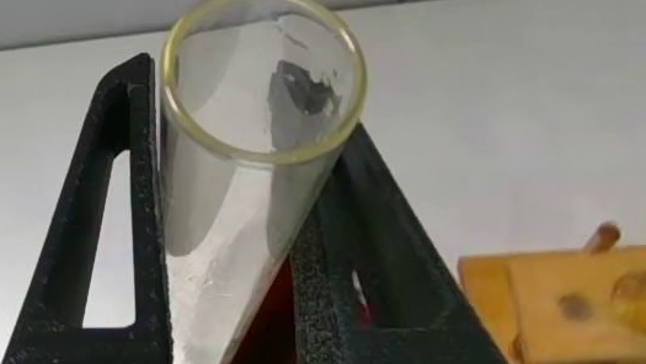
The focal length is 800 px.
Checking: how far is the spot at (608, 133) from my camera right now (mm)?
About 423 mm.
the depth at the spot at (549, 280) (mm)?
About 301 mm.
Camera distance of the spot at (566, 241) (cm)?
About 40.0 cm.
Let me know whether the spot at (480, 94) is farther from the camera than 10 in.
Yes.
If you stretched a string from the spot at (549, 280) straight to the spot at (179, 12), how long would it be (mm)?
About 255 mm.
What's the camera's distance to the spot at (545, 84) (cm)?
About 43.6 cm.
